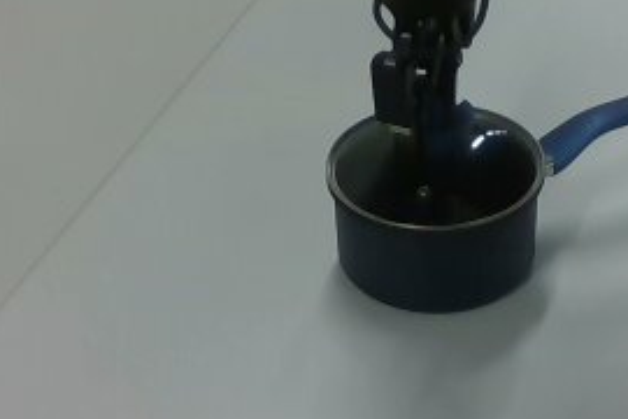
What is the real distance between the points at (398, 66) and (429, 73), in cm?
4.5
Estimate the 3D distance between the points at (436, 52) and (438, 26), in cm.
2.2
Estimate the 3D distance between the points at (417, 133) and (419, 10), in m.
0.11
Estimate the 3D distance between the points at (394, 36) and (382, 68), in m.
0.03
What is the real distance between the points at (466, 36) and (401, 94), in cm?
12.0
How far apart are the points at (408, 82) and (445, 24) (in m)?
0.07
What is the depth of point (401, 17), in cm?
98.9
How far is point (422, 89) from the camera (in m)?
1.02
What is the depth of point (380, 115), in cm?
101.8
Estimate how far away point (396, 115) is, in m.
1.02
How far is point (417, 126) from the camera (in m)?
1.04
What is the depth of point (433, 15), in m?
0.98
